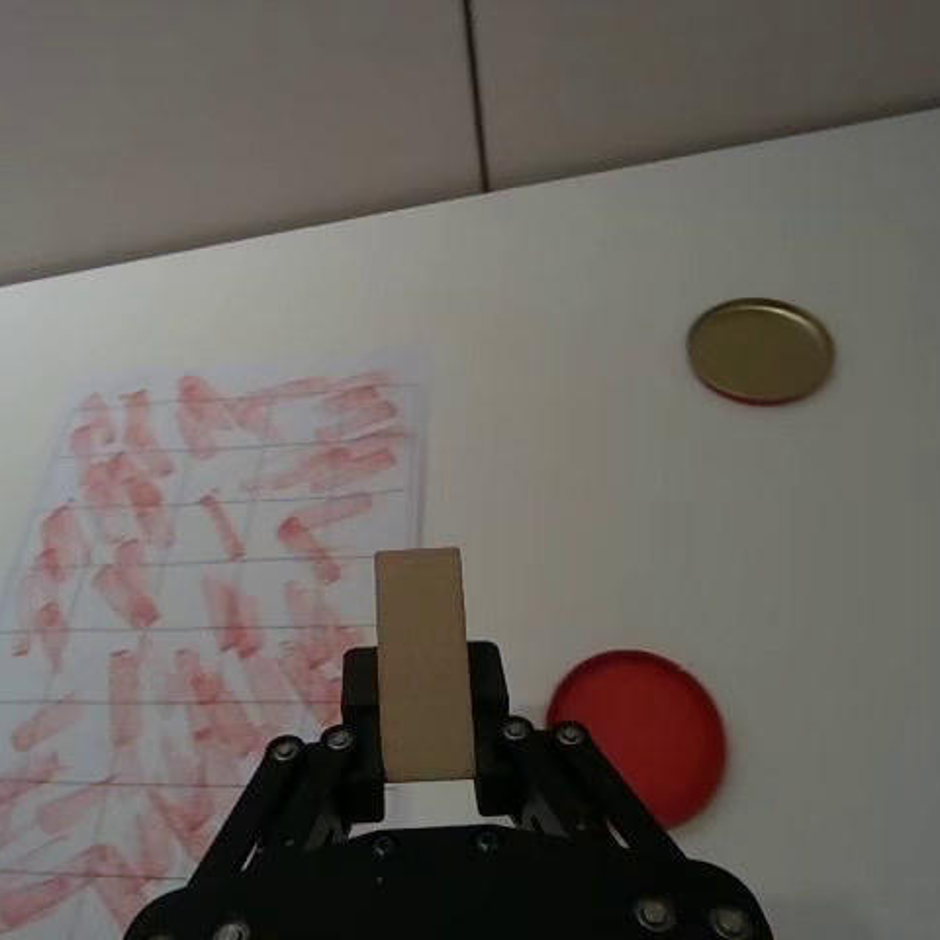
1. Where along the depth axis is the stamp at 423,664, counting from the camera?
6.2in
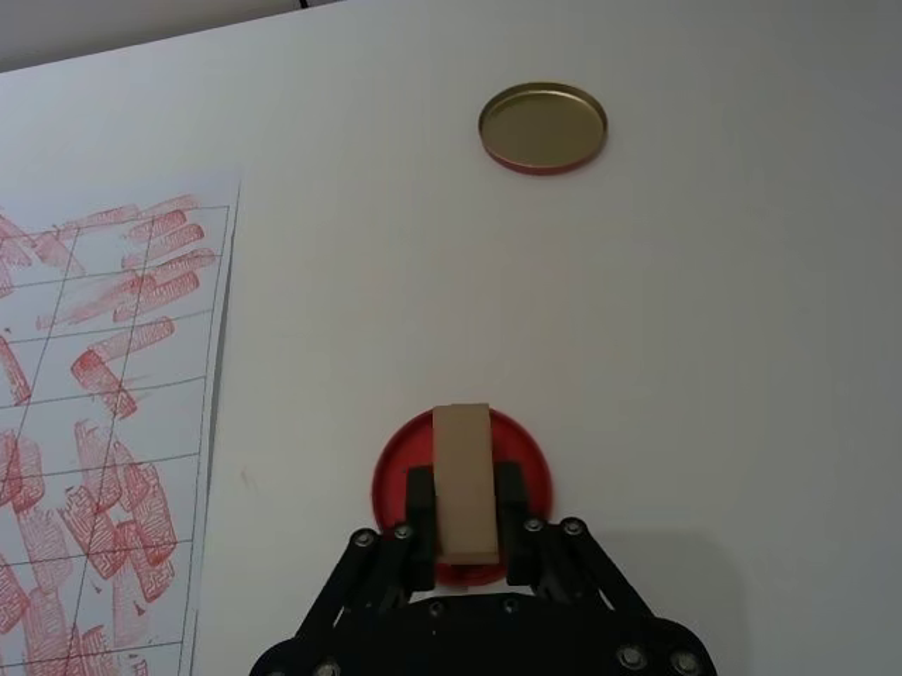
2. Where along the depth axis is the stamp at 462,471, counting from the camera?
6.5in
